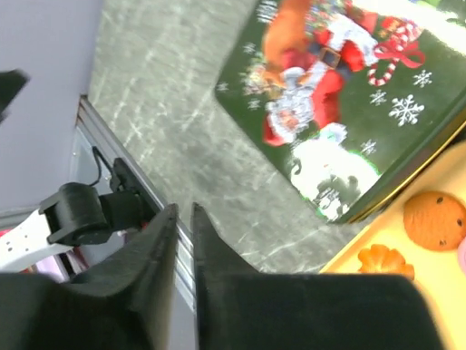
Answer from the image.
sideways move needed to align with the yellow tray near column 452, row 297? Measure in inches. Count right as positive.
7.5
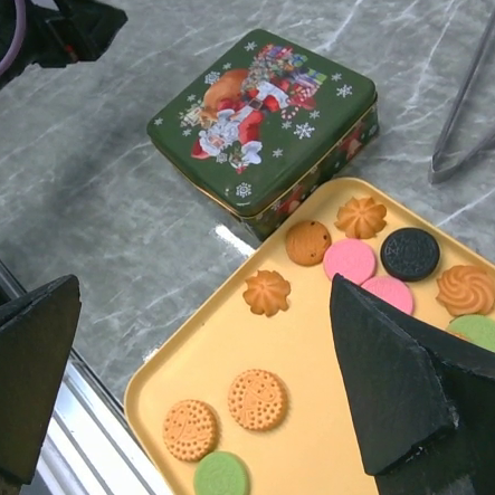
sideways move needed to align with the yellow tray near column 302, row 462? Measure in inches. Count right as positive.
2.8
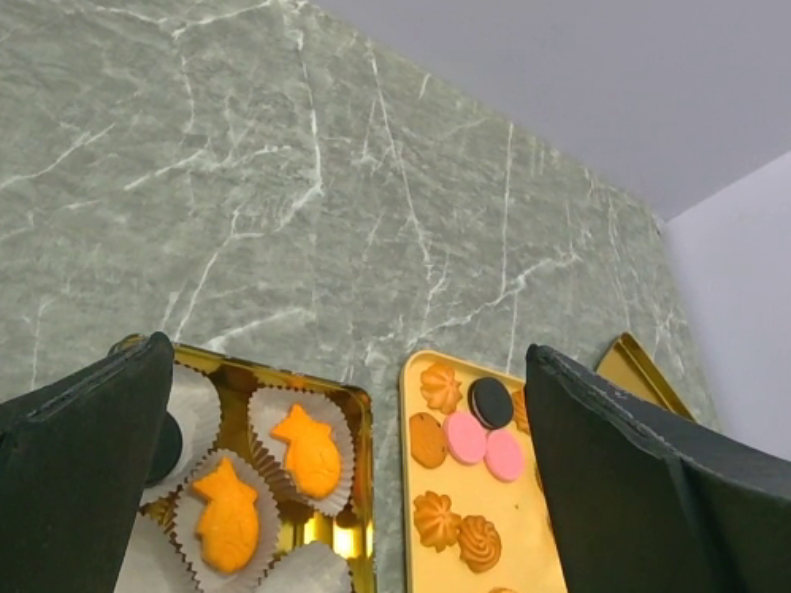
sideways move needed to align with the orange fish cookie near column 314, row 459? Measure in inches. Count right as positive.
-1.3
